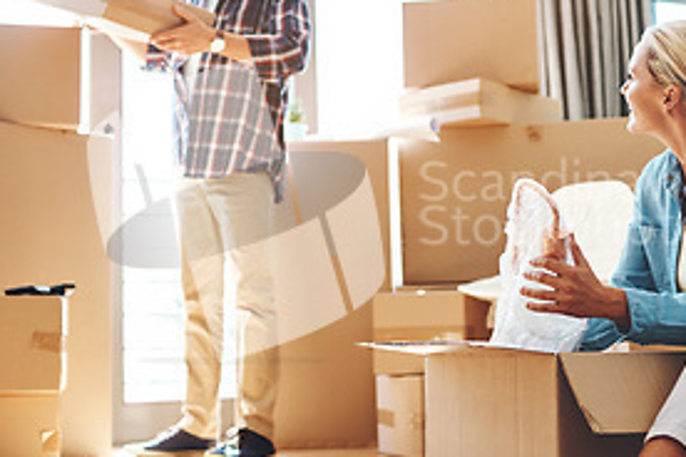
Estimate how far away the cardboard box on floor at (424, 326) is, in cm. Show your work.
Endpoints: (372, 331), (488, 331)
Real span ≈ 29.9 cm
Span in pixels = 488 - 372 = 116 px
Focal length ≈ 1110 px
Depth = focal length · real span / span in pixels = 1110 · 29.9 / 116 = 286.1 cm
